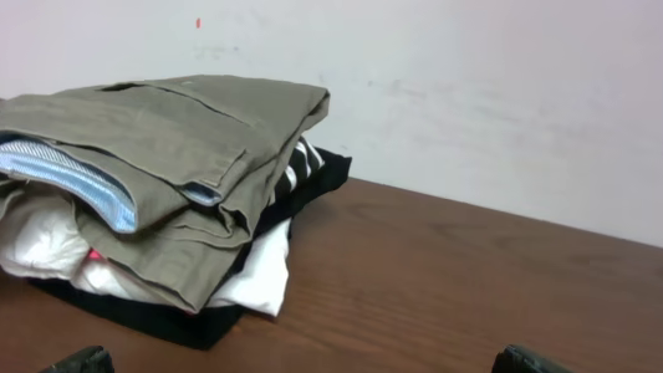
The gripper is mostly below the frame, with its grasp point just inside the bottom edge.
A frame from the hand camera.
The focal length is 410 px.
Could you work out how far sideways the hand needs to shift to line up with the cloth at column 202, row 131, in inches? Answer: left by 2.8
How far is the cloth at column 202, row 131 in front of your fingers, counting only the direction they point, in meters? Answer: 0.199
